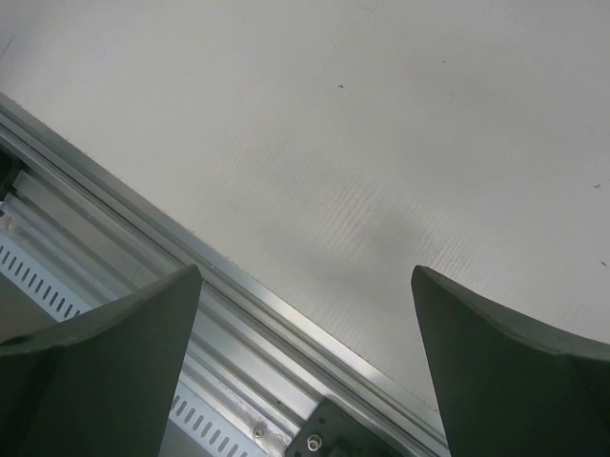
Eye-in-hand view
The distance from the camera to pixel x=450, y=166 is 12.7in.
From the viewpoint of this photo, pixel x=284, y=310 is 13.8in away.
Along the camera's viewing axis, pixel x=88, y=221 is 15.5in out.
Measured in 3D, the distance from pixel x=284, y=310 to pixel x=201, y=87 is 9.3in.
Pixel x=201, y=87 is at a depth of 14.6in.
